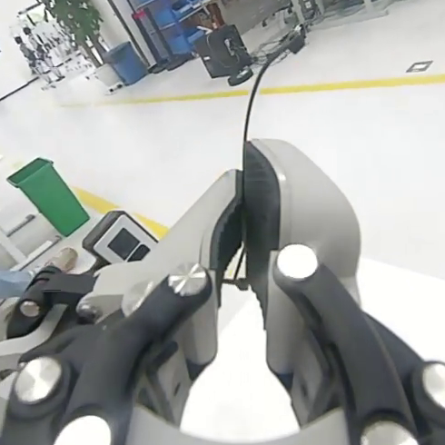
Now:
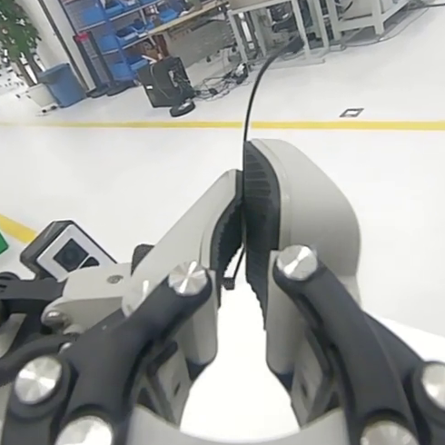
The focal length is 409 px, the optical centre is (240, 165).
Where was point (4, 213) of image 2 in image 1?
[84, 188]
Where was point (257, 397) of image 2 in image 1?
hidden
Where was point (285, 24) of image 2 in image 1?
out of view
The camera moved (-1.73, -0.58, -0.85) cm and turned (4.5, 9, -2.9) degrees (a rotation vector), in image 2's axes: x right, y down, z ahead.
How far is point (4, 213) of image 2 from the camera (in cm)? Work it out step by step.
Match in image 1: (84, 188)
Lens distortion: small
Without the rotation = (84, 188) rotated by (-4.5, -9, 2.9) degrees = (2, 213)
Shift in x = 2 - 4 = -2 px, too small to triangulate
Depth ≈ 288.6 cm
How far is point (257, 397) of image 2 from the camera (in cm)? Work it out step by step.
Match in image 1: hidden, so can't triangulate
Depth ≈ 42.6 cm
